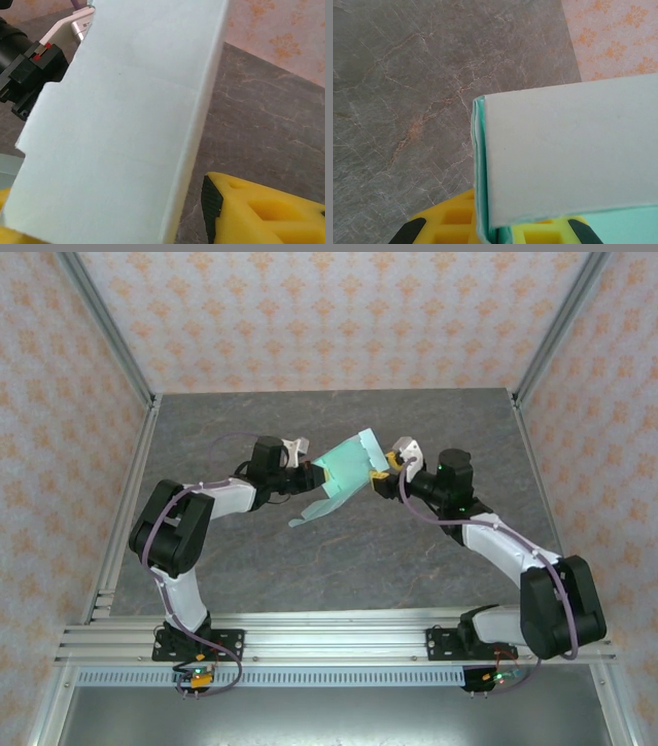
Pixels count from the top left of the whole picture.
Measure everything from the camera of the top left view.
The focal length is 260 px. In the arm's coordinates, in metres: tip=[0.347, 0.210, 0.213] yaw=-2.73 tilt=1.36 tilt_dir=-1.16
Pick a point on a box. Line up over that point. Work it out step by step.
Box: pixel (128, 116)
Spot straight below the gripper: (138, 184)
Offset right in the image ≈ -0.002 m
Offset up in the image ≈ -0.008 m, after correcting for the viewing angle (in raw pixels, the point is above the landing spot)
Image right, in the arm's axes = (cos(yaw), sin(yaw)) = (cos(-2.73), sin(-2.73)) = (-0.916, -0.400)
Image up, in the arm's axes = (-sin(yaw), cos(yaw)) = (0.400, -0.916)
Move = offset right * image right + offset up * image up = -0.002 * (-0.916, -0.400) + (-0.008) * (0.400, -0.916) = (-0.001, 0.008) m
Target = tip + move = (0.347, 0.210) + (-0.001, 0.008) = (0.346, 0.218) m
Distance to move = sqrt((-0.001)^2 + 0.008^2) = 0.008 m
Already lined up (within 0.02 m)? 0.008 < 0.02, so yes
